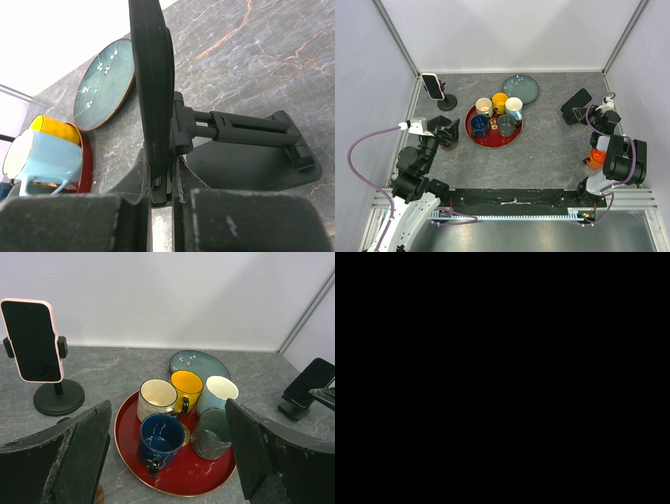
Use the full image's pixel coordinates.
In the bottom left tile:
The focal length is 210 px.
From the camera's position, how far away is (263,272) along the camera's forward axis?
0.711 m

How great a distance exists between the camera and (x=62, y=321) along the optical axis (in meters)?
0.635

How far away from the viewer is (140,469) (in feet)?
1.364

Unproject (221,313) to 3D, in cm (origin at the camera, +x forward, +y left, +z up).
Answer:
(77.7, -19.2, 25.0)

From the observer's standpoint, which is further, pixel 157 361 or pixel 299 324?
pixel 299 324

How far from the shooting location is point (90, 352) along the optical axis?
663 millimetres

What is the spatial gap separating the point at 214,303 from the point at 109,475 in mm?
639

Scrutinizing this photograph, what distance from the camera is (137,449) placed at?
0.427m

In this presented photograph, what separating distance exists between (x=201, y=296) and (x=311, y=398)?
47.4cm

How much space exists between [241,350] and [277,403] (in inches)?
12.06

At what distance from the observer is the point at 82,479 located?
0.328 ft

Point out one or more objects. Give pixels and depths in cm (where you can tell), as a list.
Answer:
- red tray (178, 478): 42.4 cm
- cream mug (157, 399): 48.8 cm
- round stand (59, 398): 48.4 cm
- dark blue mug (161, 436): 45.9 cm
- pale blue mug (218, 391): 49.6 cm
- grey mug (211, 433)

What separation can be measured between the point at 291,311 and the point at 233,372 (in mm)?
404

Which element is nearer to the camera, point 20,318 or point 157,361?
point 20,318

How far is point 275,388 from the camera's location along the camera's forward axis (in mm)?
753

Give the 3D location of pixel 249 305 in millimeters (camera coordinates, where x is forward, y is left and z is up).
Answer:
(787, -307, 287)

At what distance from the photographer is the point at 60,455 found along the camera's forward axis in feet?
0.267

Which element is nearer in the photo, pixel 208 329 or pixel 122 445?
pixel 122 445
